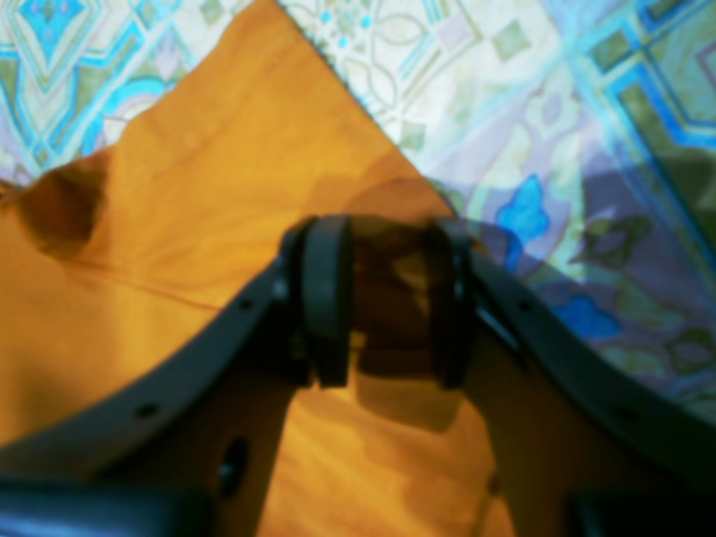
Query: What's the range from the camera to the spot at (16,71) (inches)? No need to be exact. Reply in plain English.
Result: The z-distance from the camera to the spot at (16,71) is 7 in.
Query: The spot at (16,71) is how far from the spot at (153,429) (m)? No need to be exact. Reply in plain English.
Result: A straight line from the spot at (153,429) to the spot at (16,71) would be 0.19 m long.
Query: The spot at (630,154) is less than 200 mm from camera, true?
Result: yes
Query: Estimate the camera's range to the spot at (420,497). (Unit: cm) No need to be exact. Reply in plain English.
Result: The distance between the lens and the spot at (420,497) is 13 cm.
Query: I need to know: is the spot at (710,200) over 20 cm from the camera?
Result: no
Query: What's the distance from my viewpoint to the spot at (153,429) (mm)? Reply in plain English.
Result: Seen from the camera, the spot at (153,429) lies at a depth of 55 mm.
